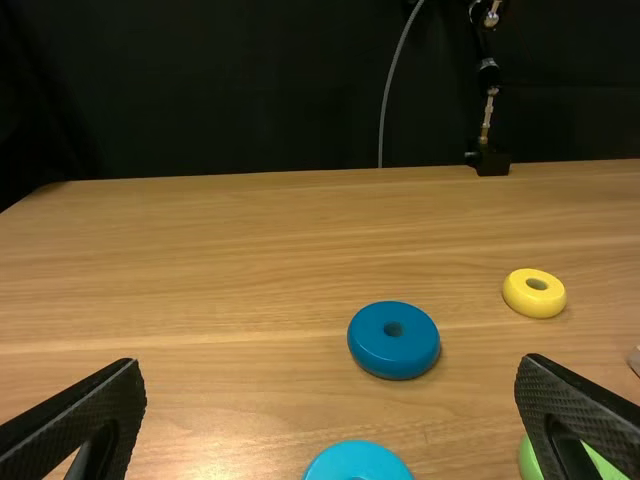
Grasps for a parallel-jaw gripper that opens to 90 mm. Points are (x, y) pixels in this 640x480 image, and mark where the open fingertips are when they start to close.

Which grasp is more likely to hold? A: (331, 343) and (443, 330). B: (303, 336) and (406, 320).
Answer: A

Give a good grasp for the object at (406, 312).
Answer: [[334, 337], [452, 353]]

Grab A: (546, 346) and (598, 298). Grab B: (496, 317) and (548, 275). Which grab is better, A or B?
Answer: B

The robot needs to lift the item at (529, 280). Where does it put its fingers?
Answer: [[489, 286], [577, 313]]

